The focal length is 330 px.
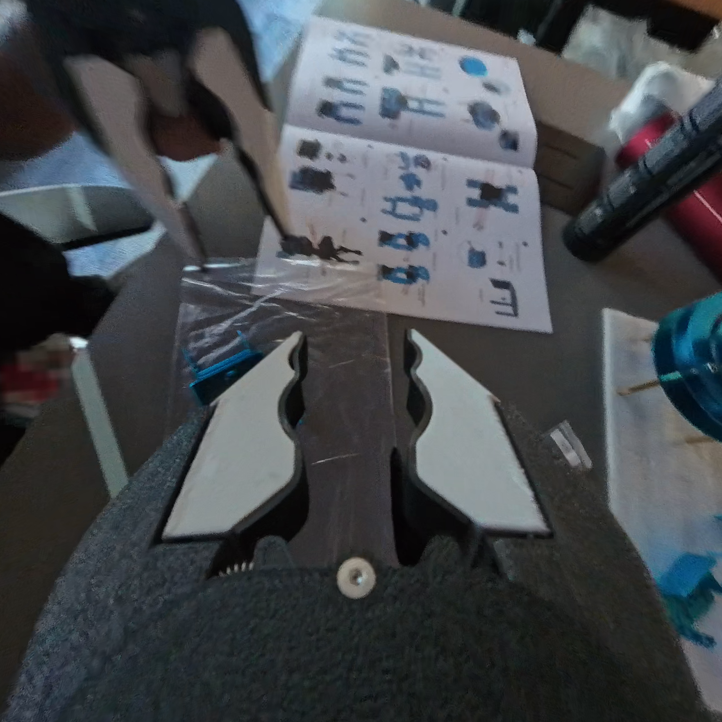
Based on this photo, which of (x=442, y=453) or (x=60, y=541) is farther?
(x=60, y=541)

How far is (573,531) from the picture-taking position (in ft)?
0.201

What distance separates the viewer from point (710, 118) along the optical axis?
9.34 inches

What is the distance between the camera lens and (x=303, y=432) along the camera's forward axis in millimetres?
259

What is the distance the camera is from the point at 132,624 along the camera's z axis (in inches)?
1.92

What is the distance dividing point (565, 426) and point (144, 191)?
0.344 meters

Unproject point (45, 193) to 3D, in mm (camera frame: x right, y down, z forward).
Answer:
(-404, -215, 425)

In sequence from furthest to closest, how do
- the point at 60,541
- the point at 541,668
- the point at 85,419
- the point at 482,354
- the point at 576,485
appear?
the point at 482,354, the point at 85,419, the point at 60,541, the point at 576,485, the point at 541,668

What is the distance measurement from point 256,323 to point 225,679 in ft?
0.866

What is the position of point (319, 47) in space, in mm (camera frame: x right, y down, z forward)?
(-51, -383, 409)

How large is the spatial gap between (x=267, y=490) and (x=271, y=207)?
165 millimetres

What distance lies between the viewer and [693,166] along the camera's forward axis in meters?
0.257

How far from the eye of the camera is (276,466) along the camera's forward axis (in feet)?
0.243

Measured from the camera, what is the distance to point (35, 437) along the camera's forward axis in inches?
9.10

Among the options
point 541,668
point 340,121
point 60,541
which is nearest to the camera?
point 541,668

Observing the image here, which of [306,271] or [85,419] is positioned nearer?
[85,419]

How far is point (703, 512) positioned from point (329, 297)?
0.370m

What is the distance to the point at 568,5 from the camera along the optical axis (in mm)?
744

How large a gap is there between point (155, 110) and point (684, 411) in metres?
0.419

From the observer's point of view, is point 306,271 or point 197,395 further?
point 306,271

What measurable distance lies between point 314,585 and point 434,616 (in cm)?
1.8

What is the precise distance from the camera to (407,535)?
9.61 inches

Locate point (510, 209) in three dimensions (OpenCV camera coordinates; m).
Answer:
(0.163, -0.166, 0.365)
